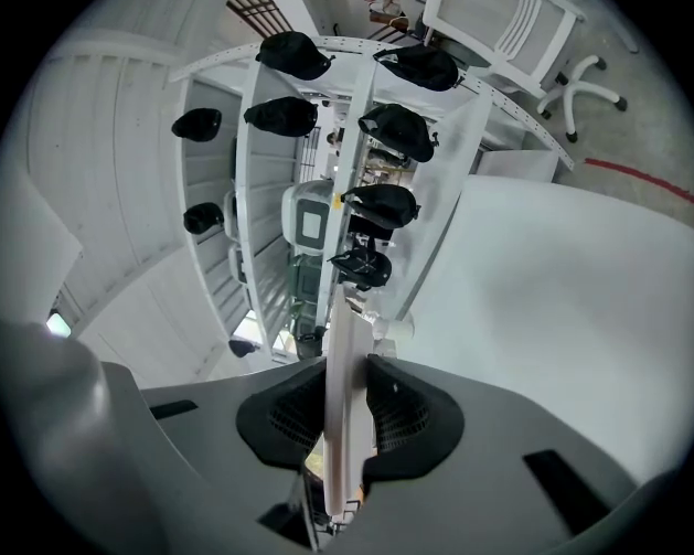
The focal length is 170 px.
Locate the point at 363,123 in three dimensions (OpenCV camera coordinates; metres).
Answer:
(0.049, -0.486, 0.415)

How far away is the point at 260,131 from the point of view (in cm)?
55.8

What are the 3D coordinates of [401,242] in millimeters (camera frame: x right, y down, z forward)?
(322, -211, 960)

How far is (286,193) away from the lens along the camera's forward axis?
67.1cm

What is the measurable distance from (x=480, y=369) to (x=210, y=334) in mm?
3324

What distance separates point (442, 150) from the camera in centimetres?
58.5

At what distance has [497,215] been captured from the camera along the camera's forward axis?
258mm

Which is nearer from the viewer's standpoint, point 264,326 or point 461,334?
point 461,334

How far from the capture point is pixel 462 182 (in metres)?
0.467

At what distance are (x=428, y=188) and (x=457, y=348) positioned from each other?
72.1 centimetres

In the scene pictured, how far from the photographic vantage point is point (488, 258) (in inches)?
10.77

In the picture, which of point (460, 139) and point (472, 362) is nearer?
point (472, 362)

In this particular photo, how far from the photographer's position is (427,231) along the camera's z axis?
2.109 ft

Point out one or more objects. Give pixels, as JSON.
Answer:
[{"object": "calculator", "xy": [342, 360]}]

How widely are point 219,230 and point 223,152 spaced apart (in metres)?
0.512

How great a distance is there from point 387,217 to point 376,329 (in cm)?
36.6

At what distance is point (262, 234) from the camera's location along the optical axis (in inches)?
34.68
